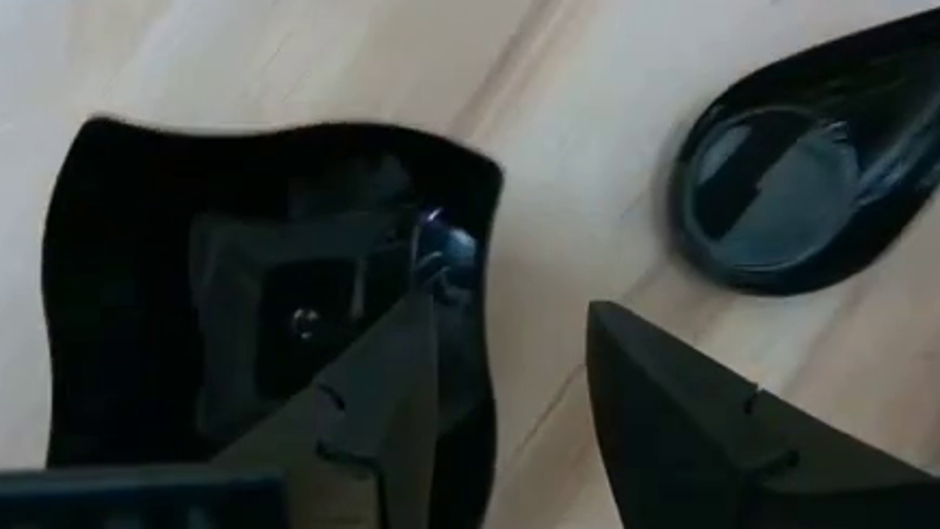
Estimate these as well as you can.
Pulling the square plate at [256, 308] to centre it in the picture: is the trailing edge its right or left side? Left
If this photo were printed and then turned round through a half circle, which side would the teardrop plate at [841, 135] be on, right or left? Left
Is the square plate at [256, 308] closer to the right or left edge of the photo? Left
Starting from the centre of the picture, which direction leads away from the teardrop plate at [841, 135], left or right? Left
